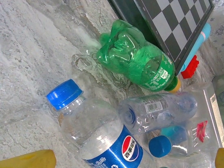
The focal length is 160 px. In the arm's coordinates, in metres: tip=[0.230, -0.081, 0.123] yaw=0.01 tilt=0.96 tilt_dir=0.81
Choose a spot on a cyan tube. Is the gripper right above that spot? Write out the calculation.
Cyan tube: at (199, 40)
Going straight down, the gripper lands at: (76, 146)
Offset right in the image ≈ 0.298 m
Offset up in the image ≈ 0.224 m
Image right, in the arm's axes = (cos(yaw), sin(yaw)) = (cos(0.01), sin(0.01)) = (1.000, 0.010)
Image up, in the arm's axes = (-sin(yaw), cos(yaw)) = (-0.010, 1.000)
Move = offset right * image right + offset up * image up = 0.298 * (1.000, 0.010) + 0.224 * (-0.010, 1.000) = (0.296, 0.227) m
Target = tip + move = (0.230, -0.081) + (0.296, 0.227) = (0.526, 0.146) m
Distance to move = sqrt(0.296^2 + 0.227^2) = 0.373 m
Lined up (within 0.02 m)? 0.373 >= 0.02, so no
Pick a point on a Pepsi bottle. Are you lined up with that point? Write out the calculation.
Pepsi bottle: at (102, 138)
Going straight down, the gripper lands at: (76, 146)
Offset right in the image ≈ 0.019 m
Offset up in the image ≈ 0.007 m
Image right, in the arm's axes = (cos(yaw), sin(yaw)) = (cos(0.01), sin(0.01)) = (1.000, 0.010)
Image up, in the arm's axes = (-sin(yaw), cos(yaw)) = (-0.010, 1.000)
Move = offset right * image right + offset up * image up = 0.019 * (1.000, 0.010) + 0.007 * (-0.010, 1.000) = (0.019, 0.007) m
Target = tip + move = (0.230, -0.081) + (0.019, 0.007) = (0.249, -0.074) m
Distance to move = sqrt(0.019^2 + 0.007^2) = 0.02025 m
Lined up (within 0.02 m)? 0.02025 >= 0.02, so no
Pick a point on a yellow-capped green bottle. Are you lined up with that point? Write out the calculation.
Yellow-capped green bottle: at (138, 61)
Going straight down, the gripper lands at: (76, 146)
Offset right in the image ≈ 0.062 m
Offset up in the image ≈ 0.095 m
Image right, in the arm's axes = (cos(yaw), sin(yaw)) = (cos(0.01), sin(0.01)) = (1.000, 0.010)
Image up, in the arm's axes = (-sin(yaw), cos(yaw)) = (-0.010, 1.000)
Move = offset right * image right + offset up * image up = 0.062 * (1.000, 0.010) + 0.095 * (-0.010, 1.000) = (0.061, 0.096) m
Target = tip + move = (0.230, -0.081) + (0.061, 0.096) = (0.291, 0.015) m
Distance to move = sqrt(0.061^2 + 0.096^2) = 0.114 m
Lined up (within 0.02 m)? 0.114 >= 0.02, so no
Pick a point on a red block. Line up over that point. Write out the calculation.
Red block: at (191, 67)
Going straight down, the gripper lands at: (76, 146)
Offset right in the image ≈ 0.278 m
Offset up in the image ≈ 0.155 m
Image right, in the arm's axes = (cos(yaw), sin(yaw)) = (cos(0.01), sin(0.01)) = (1.000, 0.010)
Image up, in the arm's axes = (-sin(yaw), cos(yaw)) = (-0.010, 1.000)
Move = offset right * image right + offset up * image up = 0.278 * (1.000, 0.010) + 0.155 * (-0.010, 1.000) = (0.276, 0.158) m
Target = tip + move = (0.230, -0.081) + (0.276, 0.158) = (0.506, 0.077) m
Distance to move = sqrt(0.276^2 + 0.158^2) = 0.318 m
Lined up before the move (within 0.02 m)? 0.318 >= 0.02, so no
